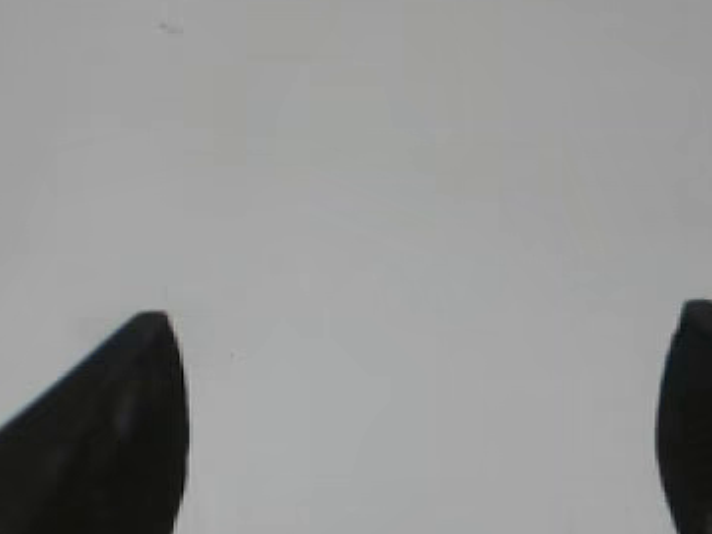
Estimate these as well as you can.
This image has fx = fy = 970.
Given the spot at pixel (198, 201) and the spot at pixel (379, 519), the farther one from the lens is the spot at pixel (198, 201).
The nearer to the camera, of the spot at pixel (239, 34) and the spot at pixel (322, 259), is the spot at pixel (322, 259).
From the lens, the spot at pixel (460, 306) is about 36.2 centimetres away.
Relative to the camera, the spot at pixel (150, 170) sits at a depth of 39.4 centimetres.
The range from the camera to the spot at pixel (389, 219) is 38.2 centimetres.
